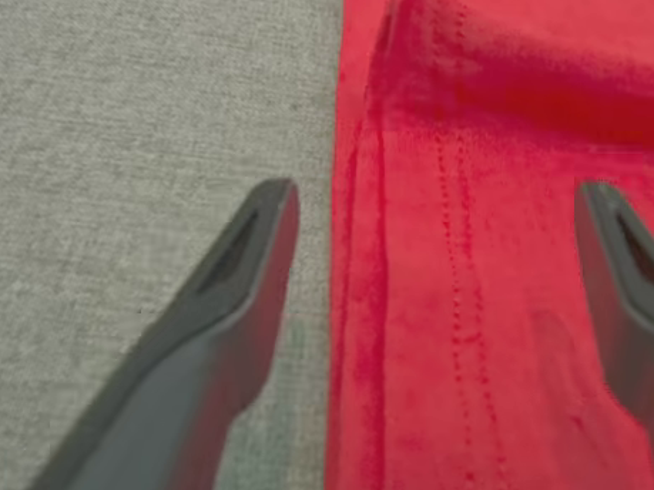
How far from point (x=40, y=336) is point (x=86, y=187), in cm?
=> 3.2 cm
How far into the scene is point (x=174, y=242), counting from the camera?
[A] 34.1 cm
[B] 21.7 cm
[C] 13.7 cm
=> [C] 13.7 cm
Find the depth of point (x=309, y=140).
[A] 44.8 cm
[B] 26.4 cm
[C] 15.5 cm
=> [C] 15.5 cm
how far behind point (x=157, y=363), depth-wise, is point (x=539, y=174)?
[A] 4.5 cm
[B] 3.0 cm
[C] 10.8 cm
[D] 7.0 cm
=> [D] 7.0 cm
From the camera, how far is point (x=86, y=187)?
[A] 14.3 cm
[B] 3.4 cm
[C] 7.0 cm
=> [A] 14.3 cm
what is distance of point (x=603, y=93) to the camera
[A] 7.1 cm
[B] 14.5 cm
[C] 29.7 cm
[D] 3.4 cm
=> [B] 14.5 cm
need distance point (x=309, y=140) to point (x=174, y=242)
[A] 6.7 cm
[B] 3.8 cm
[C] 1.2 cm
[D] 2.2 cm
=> [B] 3.8 cm
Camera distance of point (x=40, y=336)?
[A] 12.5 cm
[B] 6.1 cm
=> [A] 12.5 cm
